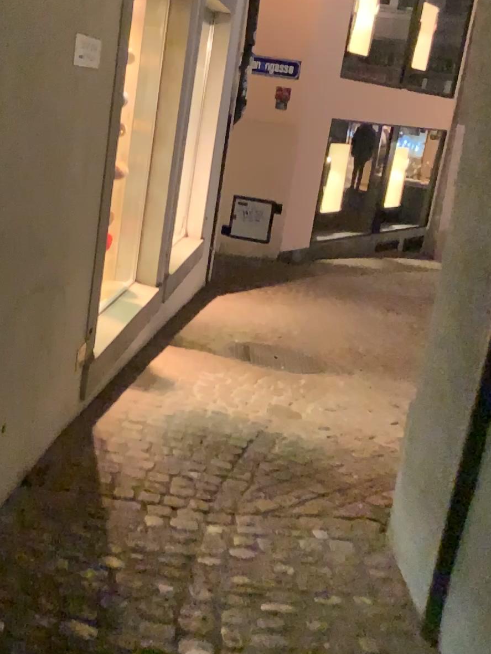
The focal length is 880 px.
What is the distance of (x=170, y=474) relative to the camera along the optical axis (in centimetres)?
363

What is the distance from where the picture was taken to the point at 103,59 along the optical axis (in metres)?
3.37

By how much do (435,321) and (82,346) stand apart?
5.40ft

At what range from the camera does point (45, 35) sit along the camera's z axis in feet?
8.51

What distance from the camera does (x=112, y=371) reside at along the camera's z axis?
471cm

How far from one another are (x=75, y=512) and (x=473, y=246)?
1.63 m

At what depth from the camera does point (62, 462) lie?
3.54 meters

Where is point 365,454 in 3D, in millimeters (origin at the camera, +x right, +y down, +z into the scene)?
(566, 603, 4225)

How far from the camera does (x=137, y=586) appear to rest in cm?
269

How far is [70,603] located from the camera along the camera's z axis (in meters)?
2.51

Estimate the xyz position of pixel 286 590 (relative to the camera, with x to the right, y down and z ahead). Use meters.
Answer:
(0.13, 0.83, 2.81)

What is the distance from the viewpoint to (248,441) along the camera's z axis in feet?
13.7

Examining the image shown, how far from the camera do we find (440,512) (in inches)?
107

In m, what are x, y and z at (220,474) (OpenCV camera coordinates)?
(-0.11, 0.62, 3.72)
